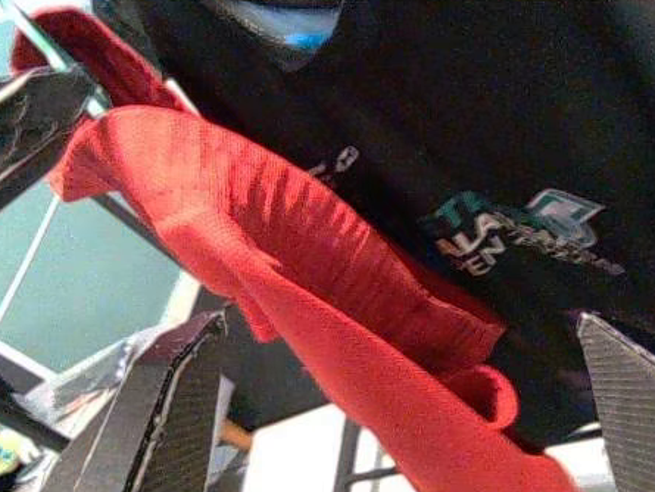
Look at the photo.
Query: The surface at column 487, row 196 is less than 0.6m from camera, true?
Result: yes
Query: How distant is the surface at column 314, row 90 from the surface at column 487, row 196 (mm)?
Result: 101mm
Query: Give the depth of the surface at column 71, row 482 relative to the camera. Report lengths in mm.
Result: 72mm
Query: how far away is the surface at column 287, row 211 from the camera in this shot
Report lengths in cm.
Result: 26.8cm
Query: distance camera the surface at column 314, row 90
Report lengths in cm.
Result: 28.1cm
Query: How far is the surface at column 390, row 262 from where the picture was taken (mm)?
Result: 299mm
